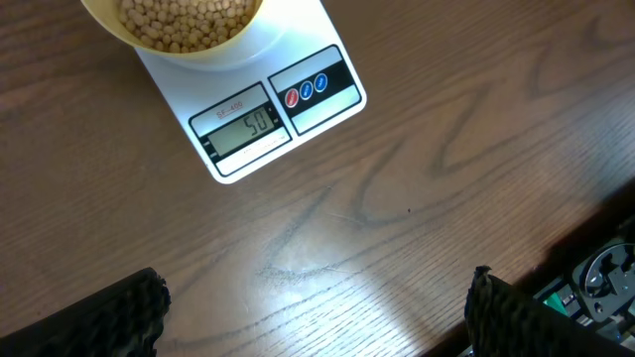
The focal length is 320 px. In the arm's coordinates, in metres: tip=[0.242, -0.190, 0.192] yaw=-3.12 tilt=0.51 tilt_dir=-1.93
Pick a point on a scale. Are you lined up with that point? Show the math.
Scale: pixel (252, 109)
Where the gripper would land: (273, 219)
Offset right in the image ≈ -0.020 m
Offset up in the image ≈ 0.093 m
Image right, in the arm's axes = (cos(yaw), sin(yaw)) = (cos(-3.12), sin(-3.12)) = (-1.000, -0.022)
Image up, in the arm's axes = (-sin(yaw), cos(yaw)) = (0.022, -1.000)
Move = offset right × image right + offset up × image up = -0.020 × (-1.000, -0.022) + 0.093 × (0.022, -1.000) = (0.022, -0.093) m
Target = tip + move = (0.242, -0.190) + (0.022, -0.093) = (0.264, -0.283) m
Length of the move = √(0.022² + (-0.093)²) = 0.096 m
Lined up (within 0.02 m)? 0.096 ≥ 0.02, so no
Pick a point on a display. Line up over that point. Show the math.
Display: pixel (248, 128)
Where the gripper would land: (273, 219)
Offset right in the image ≈ -0.023 m
Offset up in the image ≈ 0.078 m
Image right, in the arm's axes = (cos(yaw), sin(yaw)) = (cos(-3.12), sin(-3.12)) = (-1.000, -0.022)
Image up, in the arm's axes = (-sin(yaw), cos(yaw)) = (0.022, -1.000)
Move = offset right × image right + offset up × image up = -0.023 × (-1.000, -0.022) + 0.078 × (0.022, -1.000) = (0.025, -0.077) m
Target = tip + move = (0.242, -0.190) + (0.025, -0.077) = (0.267, -0.267) m
Length of the move = √(0.025² + (-0.077)²) = 0.081 m
Lined up already (within 0.02 m)? 0.081 ≥ 0.02, so no
